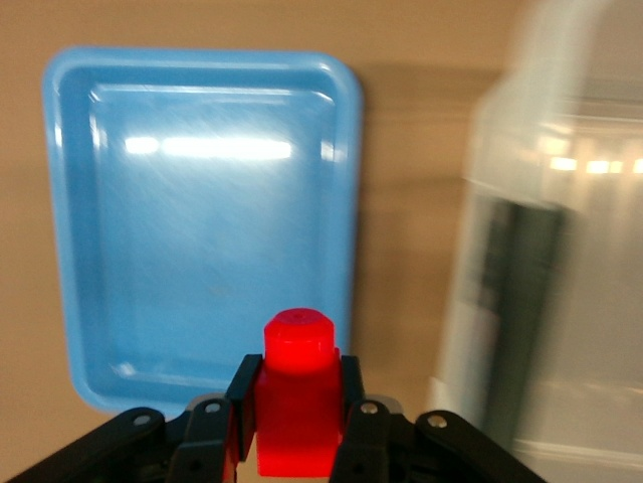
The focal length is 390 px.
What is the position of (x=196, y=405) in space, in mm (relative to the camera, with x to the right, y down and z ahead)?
(-40, 50, 122)

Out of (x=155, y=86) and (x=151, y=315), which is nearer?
(x=155, y=86)

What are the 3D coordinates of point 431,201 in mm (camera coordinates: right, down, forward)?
(93, -38, 340)

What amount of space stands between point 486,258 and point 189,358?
313mm

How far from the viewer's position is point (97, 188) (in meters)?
0.357

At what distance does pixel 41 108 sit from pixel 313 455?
38.3 centimetres

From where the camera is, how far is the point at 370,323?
367 mm

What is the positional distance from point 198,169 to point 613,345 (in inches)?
16.00

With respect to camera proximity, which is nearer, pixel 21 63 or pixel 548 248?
pixel 548 248

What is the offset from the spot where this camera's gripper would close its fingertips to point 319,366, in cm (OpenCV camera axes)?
(0.9, -1.9, -2.5)

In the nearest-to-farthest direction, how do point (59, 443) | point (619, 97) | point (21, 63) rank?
point (619, 97), point (21, 63), point (59, 443)

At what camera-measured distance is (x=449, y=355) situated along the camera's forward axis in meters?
0.368

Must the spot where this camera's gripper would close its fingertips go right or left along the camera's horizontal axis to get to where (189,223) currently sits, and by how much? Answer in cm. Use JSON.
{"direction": "left", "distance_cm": 11.4}

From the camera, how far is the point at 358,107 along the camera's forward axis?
11.92 inches

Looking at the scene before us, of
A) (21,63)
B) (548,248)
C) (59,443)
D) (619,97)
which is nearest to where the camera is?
(548,248)

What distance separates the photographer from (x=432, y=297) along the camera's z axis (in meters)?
0.358

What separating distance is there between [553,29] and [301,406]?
0.223 m

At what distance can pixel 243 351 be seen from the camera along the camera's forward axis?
0.382 m

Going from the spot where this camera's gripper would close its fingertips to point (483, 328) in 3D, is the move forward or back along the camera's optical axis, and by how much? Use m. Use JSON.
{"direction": "forward", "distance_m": 0.023}

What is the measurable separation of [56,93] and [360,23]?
255 millimetres

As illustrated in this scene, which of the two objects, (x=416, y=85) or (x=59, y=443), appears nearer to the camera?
(x=416, y=85)

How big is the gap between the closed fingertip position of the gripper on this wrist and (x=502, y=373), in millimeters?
95

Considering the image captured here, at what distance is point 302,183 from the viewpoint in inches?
13.49

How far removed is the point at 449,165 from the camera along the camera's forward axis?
332 millimetres

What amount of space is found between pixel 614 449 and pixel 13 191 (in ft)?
2.046

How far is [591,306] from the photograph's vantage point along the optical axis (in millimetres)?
343

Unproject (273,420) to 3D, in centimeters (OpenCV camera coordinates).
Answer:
(-1.8, 6.1, 13.6)
